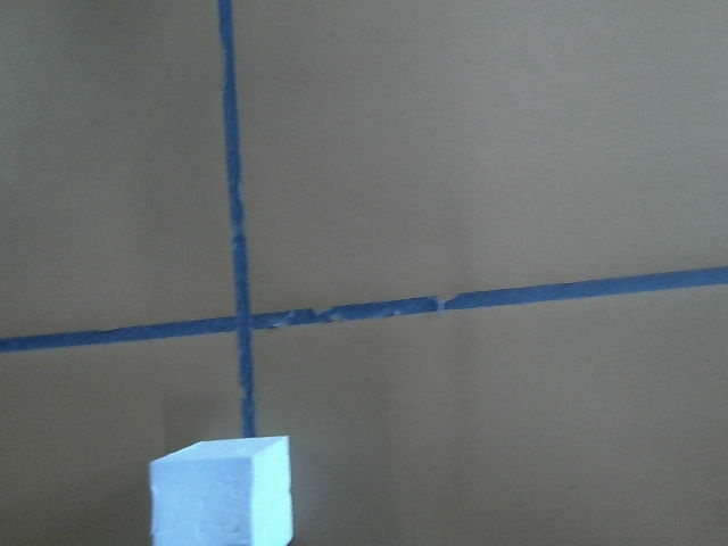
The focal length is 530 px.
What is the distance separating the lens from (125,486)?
342mm

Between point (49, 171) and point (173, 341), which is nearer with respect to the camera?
point (173, 341)

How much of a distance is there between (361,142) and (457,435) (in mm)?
193

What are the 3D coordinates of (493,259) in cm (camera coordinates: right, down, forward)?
(7.9, -0.7, 32.4)

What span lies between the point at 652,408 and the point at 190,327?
28.7cm

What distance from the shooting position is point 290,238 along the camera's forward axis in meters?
0.343

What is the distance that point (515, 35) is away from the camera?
0.336 meters

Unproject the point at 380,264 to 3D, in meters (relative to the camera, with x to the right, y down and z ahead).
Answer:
(0.010, -0.004, 0.333)

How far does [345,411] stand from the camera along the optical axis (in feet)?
1.071

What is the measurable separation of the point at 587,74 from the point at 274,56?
0.667 feet

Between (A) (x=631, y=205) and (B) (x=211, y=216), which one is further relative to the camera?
(B) (x=211, y=216)

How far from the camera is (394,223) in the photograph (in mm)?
334

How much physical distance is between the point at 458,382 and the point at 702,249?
163mm

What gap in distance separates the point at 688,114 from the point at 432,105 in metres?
0.154

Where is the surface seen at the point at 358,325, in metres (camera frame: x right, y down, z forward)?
(-0.004, 0.034, 0.331)

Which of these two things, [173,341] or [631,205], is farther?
[173,341]

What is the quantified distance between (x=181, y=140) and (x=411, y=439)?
249 millimetres

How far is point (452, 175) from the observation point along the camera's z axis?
13.08 inches

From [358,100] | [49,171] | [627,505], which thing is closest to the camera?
[627,505]

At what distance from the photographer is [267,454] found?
293 millimetres

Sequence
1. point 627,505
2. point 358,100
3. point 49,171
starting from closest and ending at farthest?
1. point 627,505
2. point 358,100
3. point 49,171

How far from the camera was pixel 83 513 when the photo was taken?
13.53 inches

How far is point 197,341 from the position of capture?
1.130ft
